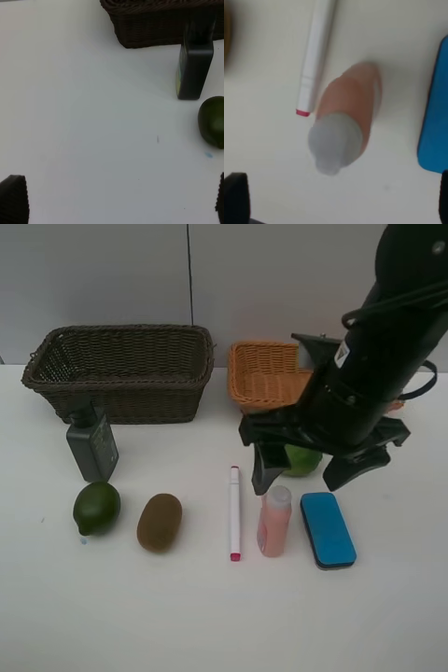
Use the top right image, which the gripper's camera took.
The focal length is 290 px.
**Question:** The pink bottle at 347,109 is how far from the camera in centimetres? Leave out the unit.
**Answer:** 15.7

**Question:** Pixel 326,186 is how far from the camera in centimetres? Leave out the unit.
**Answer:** 28.0

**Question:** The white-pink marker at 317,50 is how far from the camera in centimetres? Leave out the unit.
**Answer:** 23.6

